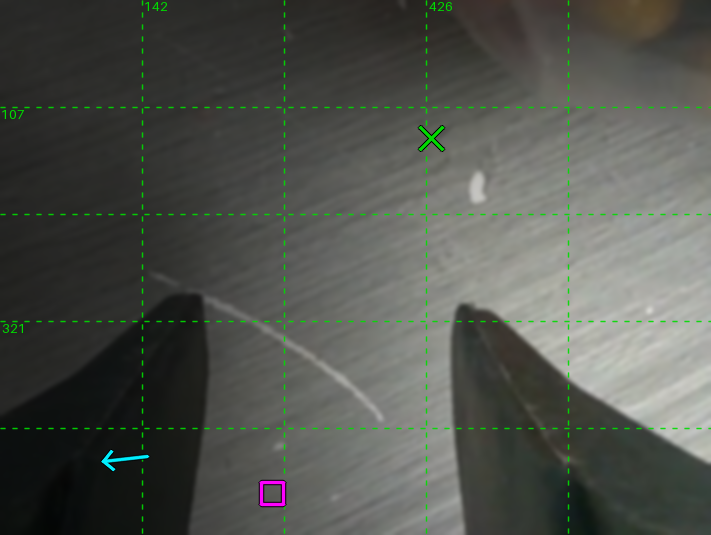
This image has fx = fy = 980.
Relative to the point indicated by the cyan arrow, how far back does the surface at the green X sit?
~192 mm
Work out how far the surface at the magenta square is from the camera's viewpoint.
~276 mm
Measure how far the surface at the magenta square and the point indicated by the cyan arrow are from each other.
~195 mm
